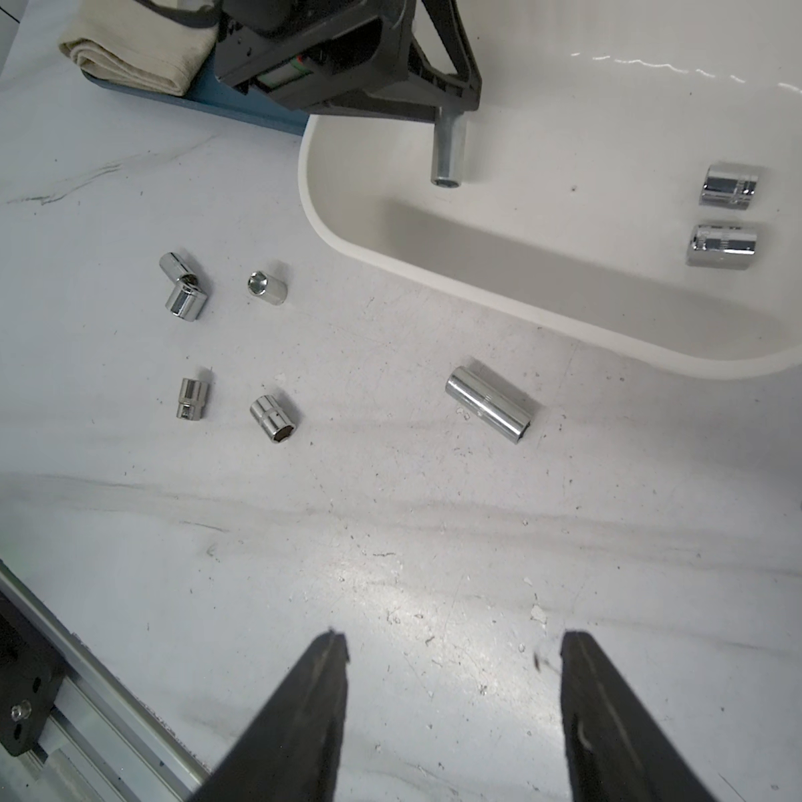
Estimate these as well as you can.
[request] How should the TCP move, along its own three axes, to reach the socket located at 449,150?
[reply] left 0.6 centimeters, up 9.3 centimeters, forward 21.2 centimeters
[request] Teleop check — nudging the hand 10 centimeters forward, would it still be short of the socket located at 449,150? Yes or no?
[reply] yes
